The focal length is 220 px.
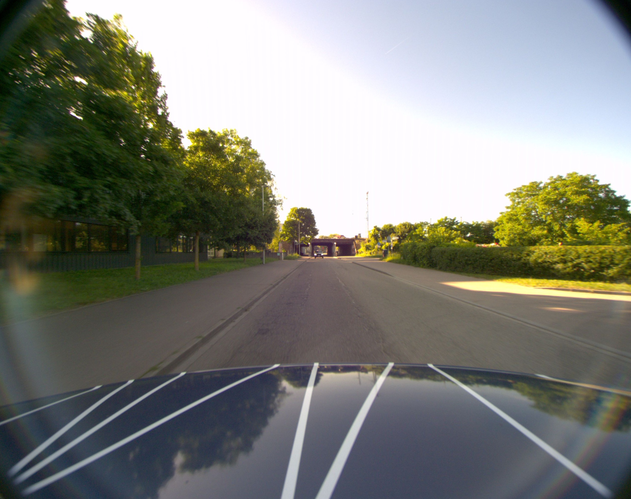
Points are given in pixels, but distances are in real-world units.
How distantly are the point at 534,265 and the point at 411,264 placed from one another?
10.2 meters

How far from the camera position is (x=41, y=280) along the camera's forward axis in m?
8.72

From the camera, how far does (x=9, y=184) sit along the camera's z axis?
3.44 metres

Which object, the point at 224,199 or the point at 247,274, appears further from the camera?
the point at 247,274

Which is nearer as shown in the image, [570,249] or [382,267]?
[570,249]

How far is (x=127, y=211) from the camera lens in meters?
8.11

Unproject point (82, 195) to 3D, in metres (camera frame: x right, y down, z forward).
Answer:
(-4.73, -1.14, 4.48)

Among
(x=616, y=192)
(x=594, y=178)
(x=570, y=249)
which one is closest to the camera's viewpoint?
(x=570, y=249)

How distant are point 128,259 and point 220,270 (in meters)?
6.19

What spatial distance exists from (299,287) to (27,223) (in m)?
7.98

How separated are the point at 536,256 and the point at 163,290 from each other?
678 inches

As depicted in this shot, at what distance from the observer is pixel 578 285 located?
9765 mm

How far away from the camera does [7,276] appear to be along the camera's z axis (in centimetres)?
889

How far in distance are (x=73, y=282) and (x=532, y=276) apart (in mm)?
20748

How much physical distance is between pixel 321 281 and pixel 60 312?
31.9ft

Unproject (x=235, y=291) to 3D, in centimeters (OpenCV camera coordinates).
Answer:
(-322, 156, 880)

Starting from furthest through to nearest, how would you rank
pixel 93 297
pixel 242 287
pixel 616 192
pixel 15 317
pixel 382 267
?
1. pixel 616 192
2. pixel 382 267
3. pixel 242 287
4. pixel 93 297
5. pixel 15 317

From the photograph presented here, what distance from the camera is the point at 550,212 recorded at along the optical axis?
111ft

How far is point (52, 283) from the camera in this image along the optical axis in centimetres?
818

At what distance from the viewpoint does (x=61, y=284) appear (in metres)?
8.33

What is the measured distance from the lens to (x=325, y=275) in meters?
15.1

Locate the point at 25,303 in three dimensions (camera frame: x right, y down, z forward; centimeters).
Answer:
(-753, 133, 574)

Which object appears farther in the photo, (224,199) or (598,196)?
(598,196)
